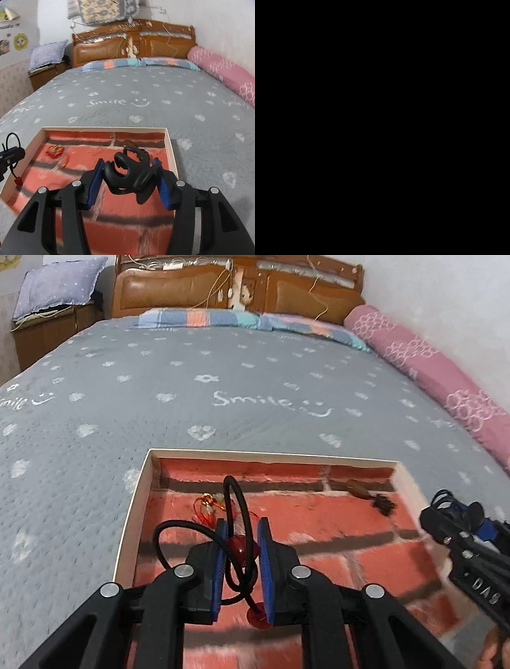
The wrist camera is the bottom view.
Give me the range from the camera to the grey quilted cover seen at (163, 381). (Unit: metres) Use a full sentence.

The grey quilted cover seen at (163, 381) is at a depth of 0.472 m.

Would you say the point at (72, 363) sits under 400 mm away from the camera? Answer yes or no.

No

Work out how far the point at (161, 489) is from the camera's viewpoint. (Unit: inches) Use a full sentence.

Along the camera's viewing axis, the point at (161, 489) is 9.7 in out.

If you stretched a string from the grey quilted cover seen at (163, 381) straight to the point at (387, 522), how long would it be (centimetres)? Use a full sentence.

The Euclidean distance from the grey quilted cover seen at (163, 381) to the point at (387, 522) measures 48.1 cm.

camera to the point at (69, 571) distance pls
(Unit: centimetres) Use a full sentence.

The range from the camera to the point at (69, 571) is 15.4 cm.

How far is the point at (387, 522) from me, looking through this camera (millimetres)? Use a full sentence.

The point at (387, 522) lies at roughly 260 mm from the camera.

